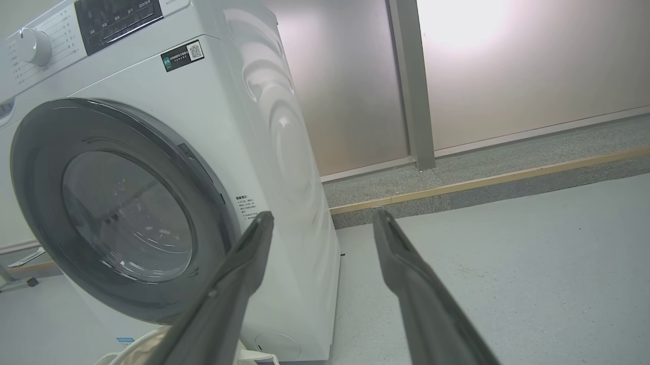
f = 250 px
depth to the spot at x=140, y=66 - 39.3 cm
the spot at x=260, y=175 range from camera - 43.8 cm
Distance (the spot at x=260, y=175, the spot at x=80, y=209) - 43.6 cm
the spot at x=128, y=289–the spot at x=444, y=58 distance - 143.9 cm
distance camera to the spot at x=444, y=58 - 115.8 cm
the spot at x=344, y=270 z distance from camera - 89.9 cm
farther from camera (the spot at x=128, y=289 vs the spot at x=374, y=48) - The spot at x=374, y=48
